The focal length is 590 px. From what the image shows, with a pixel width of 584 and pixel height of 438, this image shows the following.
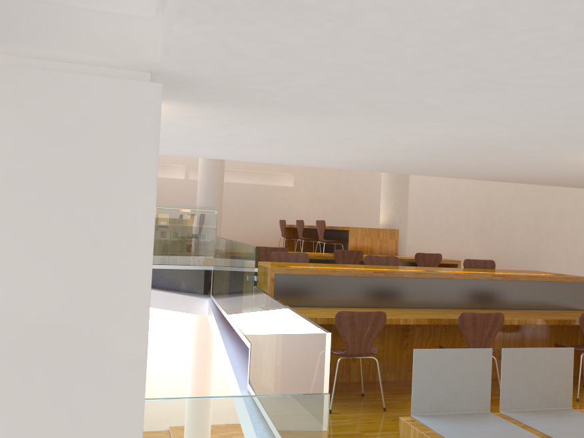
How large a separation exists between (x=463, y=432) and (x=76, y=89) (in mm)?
2405

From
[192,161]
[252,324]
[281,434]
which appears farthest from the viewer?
[192,161]

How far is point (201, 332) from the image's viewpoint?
954cm

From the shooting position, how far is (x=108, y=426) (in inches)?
44.8

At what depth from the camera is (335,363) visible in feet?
16.1

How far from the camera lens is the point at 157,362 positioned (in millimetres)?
11182

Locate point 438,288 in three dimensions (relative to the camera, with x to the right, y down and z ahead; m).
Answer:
(1.28, 0.61, 5.26)

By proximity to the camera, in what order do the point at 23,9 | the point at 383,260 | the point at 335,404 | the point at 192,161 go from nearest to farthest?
the point at 23,9, the point at 335,404, the point at 383,260, the point at 192,161

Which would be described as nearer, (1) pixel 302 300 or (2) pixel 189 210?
(1) pixel 302 300

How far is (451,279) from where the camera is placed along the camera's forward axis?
5300 mm

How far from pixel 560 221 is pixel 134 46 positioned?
8017 millimetres

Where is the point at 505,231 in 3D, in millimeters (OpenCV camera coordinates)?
(3243, 192, 9176)

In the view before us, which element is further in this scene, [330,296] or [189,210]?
[189,210]

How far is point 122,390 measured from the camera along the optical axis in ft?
3.76

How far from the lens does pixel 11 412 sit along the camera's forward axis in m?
1.08

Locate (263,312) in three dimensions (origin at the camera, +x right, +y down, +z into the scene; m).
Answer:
(-0.20, 0.67, 4.28)

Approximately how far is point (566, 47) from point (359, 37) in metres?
0.32

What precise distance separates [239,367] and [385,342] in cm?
131

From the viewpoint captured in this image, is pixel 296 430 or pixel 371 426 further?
pixel 371 426

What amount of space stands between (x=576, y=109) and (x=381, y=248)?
286 inches

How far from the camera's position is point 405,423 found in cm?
294

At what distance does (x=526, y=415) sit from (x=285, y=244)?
8403mm

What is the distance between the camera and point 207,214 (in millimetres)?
7776
